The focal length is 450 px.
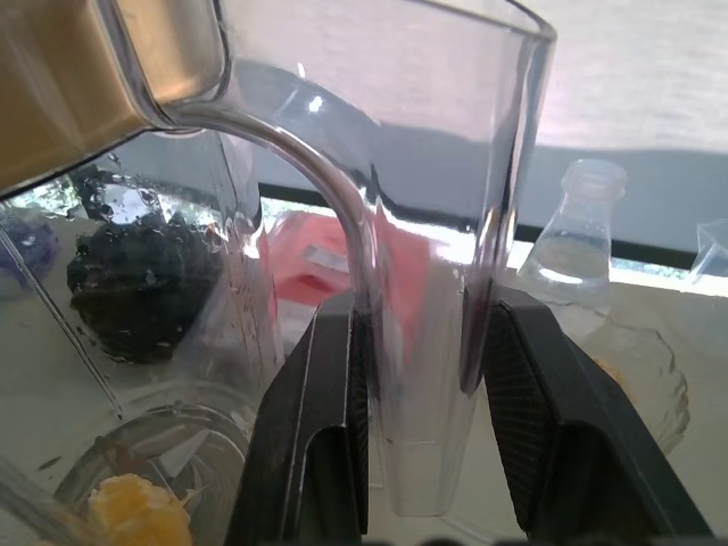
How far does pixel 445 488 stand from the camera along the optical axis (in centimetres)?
11.2

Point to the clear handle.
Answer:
[425, 375]

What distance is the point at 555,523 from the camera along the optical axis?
0.06 meters

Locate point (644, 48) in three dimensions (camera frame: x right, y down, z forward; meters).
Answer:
(0.307, -0.242, 0.482)

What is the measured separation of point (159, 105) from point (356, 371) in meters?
0.05

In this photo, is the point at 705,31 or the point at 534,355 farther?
the point at 705,31

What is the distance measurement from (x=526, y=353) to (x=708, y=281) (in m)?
0.42

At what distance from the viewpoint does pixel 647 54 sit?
1.588ft

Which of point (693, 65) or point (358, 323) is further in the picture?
point (693, 65)

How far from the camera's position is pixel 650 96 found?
0.51 metres

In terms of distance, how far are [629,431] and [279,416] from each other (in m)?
0.05

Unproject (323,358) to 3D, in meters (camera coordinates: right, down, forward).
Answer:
(-0.005, 0.013, 0.068)

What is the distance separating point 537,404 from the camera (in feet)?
0.20

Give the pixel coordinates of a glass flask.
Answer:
(578, 228)

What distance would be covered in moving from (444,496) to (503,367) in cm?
5.7

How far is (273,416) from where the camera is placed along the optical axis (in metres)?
0.06

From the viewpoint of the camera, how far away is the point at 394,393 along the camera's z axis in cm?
8.8

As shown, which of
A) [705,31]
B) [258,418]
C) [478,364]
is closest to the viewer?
[258,418]

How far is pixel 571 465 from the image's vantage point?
61mm
